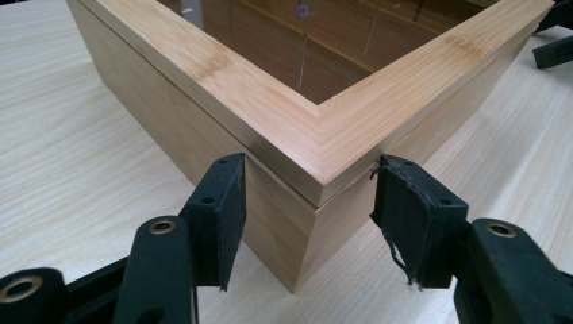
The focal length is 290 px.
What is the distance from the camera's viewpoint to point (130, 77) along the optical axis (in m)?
0.170

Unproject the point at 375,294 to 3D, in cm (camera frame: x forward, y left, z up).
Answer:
(14.5, -4.4, -6.6)

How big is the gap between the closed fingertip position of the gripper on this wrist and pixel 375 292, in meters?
0.075

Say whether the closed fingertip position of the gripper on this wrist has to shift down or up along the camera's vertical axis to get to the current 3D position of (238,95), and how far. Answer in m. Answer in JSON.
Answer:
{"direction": "up", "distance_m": 0.028}

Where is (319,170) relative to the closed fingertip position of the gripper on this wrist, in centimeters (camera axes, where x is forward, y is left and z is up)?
(-3.9, 0.1, 0.5)

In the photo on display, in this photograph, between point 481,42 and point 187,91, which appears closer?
point 187,91

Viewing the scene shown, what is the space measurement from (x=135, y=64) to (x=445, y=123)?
0.168 meters

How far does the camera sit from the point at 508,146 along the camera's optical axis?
0.227 meters

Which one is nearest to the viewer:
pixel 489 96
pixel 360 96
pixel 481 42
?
pixel 360 96

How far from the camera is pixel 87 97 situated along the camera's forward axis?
0.230 meters

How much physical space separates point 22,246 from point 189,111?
121mm

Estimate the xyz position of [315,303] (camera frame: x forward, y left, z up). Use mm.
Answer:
(141, -14, -68)

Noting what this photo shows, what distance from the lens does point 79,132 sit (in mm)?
204

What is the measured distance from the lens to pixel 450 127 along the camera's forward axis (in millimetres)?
194

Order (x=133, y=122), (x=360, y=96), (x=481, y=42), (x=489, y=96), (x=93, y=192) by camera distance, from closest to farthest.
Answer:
(x=360, y=96), (x=481, y=42), (x=93, y=192), (x=133, y=122), (x=489, y=96)

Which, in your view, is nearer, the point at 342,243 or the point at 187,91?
the point at 187,91

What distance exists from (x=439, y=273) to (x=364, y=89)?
0.059 metres

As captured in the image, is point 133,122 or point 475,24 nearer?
point 475,24

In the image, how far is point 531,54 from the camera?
33.6 cm

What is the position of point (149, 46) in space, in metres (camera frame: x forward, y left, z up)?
(0.112, 0.053, 0.045)

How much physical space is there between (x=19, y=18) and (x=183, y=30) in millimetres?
318

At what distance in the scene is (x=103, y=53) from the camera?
0.625 feet

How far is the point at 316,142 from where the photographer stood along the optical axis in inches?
3.17

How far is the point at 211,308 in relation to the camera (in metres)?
0.136

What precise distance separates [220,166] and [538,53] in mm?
373

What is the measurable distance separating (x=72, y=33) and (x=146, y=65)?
9.68 inches

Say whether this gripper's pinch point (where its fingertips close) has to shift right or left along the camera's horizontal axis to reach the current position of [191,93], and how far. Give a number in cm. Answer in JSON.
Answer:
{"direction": "left", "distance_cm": 4.3}
